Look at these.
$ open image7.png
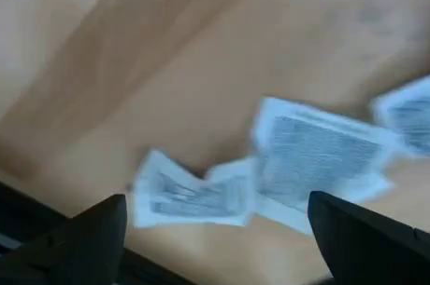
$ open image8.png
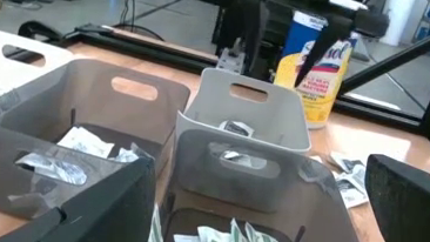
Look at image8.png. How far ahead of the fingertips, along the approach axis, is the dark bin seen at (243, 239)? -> The approach-axis offset between the TCP and the dark bin seen at (243, 239) is 0.180m.
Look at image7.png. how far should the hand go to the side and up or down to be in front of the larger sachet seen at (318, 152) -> The gripper is lined up with the larger sachet seen at (318, 152) once it moves 0.038m to the right and 0.017m up.
